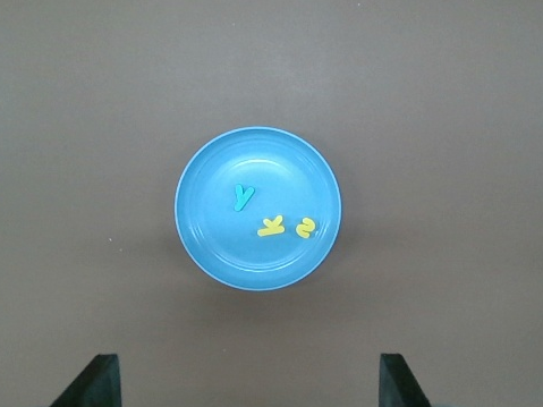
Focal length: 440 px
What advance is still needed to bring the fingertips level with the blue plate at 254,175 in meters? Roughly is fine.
0.38
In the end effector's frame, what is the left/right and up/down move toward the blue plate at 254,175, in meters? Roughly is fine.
left by 0.02, up by 0.06
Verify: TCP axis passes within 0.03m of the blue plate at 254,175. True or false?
False.
